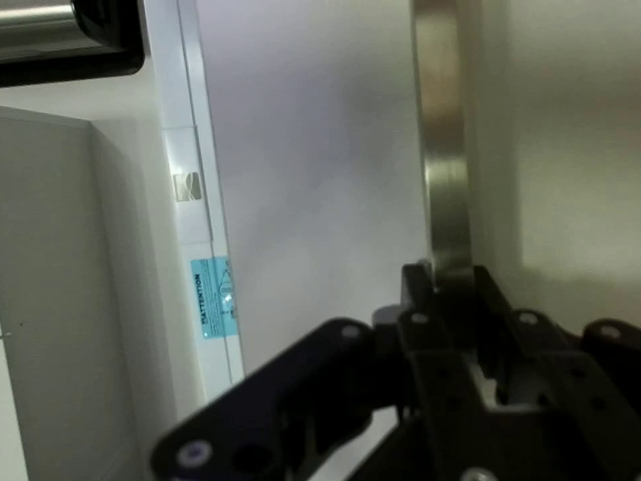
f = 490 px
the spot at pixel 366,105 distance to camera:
17.2 centimeters
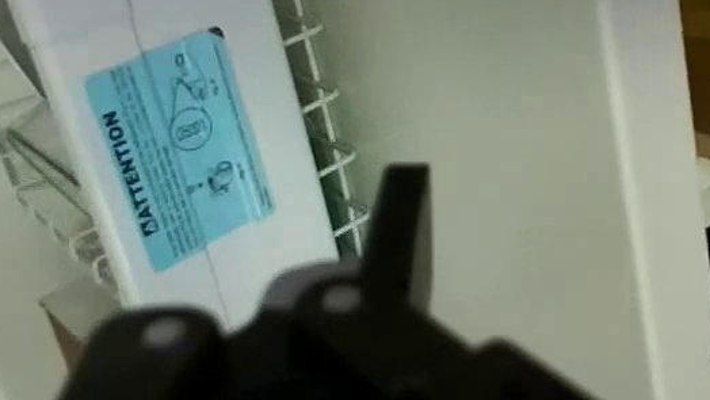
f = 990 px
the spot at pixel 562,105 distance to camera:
36.4 centimeters
